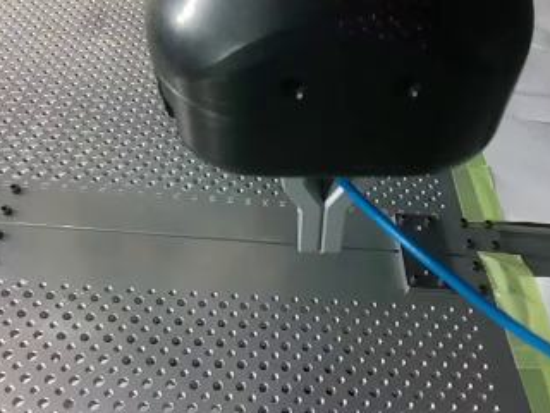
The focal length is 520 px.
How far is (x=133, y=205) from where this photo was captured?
0.568 meters

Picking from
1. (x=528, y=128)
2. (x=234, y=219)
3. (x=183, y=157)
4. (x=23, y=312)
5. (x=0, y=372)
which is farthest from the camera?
(x=528, y=128)

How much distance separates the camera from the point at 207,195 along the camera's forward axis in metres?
0.589

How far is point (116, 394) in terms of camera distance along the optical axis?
1.428ft

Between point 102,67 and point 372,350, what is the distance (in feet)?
1.664

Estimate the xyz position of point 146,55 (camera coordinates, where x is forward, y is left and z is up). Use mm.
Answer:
(742, 179, 210)

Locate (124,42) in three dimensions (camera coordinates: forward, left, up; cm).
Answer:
(75.6, 21.4, 23.4)

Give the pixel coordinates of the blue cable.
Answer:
(461, 286)

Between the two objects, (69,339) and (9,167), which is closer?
(69,339)

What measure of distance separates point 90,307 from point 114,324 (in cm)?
3.0

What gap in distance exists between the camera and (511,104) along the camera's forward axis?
2.568ft

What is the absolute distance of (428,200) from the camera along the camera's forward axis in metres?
0.623

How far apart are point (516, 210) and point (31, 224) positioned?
0.550 metres

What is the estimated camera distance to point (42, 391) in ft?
1.414

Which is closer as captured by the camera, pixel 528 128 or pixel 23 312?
pixel 23 312

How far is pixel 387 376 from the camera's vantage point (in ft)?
1.556

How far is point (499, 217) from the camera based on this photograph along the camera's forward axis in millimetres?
618

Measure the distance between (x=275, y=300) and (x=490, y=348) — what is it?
21.4 cm
